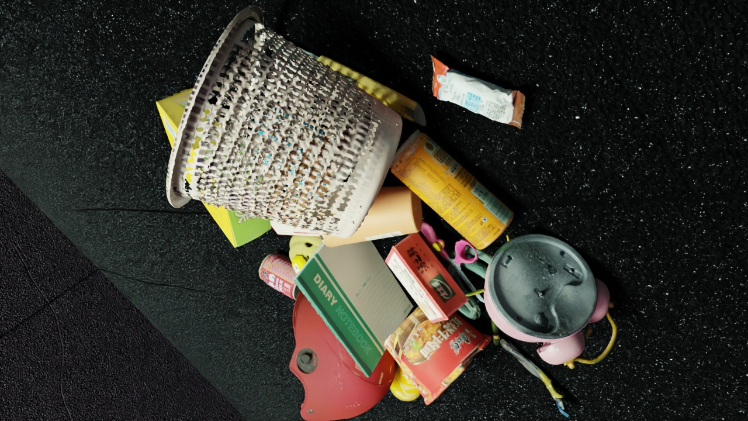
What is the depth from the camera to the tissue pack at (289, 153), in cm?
73.6
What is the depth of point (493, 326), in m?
0.74
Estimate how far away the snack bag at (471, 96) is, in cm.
51.4
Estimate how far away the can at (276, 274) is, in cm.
104.4
